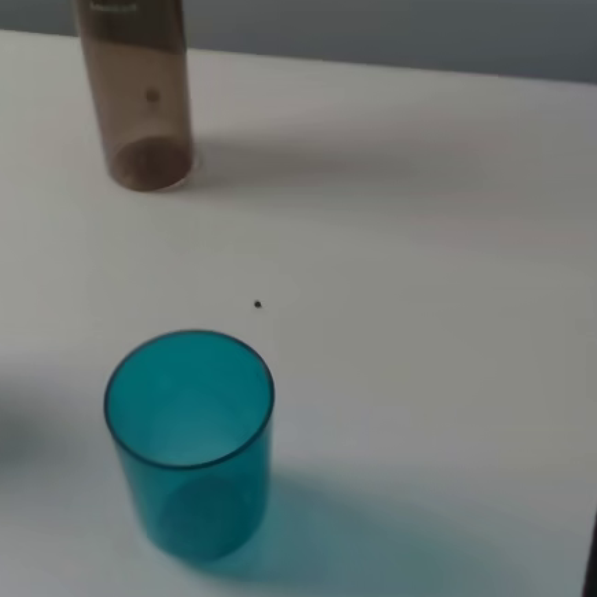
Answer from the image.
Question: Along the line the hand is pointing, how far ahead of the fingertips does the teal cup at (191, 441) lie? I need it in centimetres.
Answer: Approximately 25.6 centimeters

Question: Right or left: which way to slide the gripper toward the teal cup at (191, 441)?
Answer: Left

